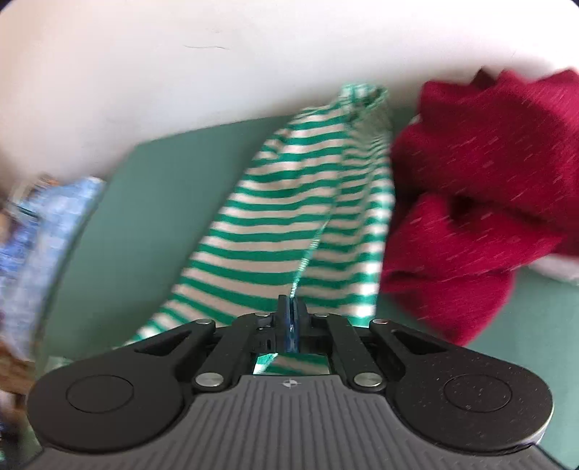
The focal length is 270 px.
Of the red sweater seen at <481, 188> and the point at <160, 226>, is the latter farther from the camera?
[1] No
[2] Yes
2
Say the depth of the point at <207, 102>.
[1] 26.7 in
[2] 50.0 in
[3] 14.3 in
3
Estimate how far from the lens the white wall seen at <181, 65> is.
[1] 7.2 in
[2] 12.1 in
2
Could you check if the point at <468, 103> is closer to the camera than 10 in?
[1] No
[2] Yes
2
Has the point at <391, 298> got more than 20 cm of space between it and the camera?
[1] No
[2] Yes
1
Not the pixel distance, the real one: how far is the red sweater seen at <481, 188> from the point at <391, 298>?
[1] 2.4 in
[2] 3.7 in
2
